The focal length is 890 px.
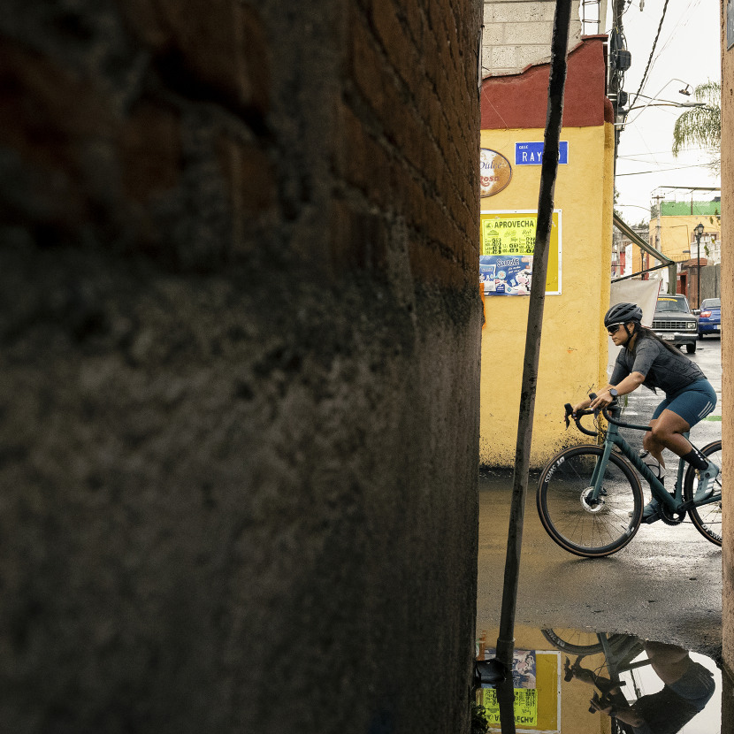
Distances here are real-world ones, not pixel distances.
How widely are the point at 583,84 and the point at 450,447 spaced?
7.21 m

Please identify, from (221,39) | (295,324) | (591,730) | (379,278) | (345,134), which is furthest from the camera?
(591,730)

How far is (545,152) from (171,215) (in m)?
3.75

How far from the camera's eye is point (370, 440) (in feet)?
3.50

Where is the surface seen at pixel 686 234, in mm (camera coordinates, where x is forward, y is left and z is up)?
(48904, -17770, 7343)

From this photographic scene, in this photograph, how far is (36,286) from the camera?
0.44 meters

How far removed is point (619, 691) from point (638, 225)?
54.6m

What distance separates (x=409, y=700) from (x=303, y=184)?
94 cm

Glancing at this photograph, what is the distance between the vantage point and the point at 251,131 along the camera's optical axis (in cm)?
72

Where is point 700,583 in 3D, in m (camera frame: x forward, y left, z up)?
(5.61, -2.13, -1.38)

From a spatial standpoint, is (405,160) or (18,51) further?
(405,160)

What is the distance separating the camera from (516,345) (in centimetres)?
861

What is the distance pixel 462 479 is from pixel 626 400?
8.98 m

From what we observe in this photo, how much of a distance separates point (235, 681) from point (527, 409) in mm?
3632

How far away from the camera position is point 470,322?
116 inches

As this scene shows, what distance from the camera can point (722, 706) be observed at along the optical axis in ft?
13.3

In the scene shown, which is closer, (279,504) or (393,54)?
(279,504)

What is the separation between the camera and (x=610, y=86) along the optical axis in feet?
50.9

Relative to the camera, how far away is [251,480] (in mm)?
678

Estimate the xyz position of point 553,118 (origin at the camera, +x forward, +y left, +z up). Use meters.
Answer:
(4.05, -0.85, 1.13)

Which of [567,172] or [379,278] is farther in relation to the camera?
[567,172]

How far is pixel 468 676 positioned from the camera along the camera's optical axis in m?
3.06

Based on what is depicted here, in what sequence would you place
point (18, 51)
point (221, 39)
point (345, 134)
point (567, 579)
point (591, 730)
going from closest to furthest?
point (18, 51), point (221, 39), point (345, 134), point (591, 730), point (567, 579)
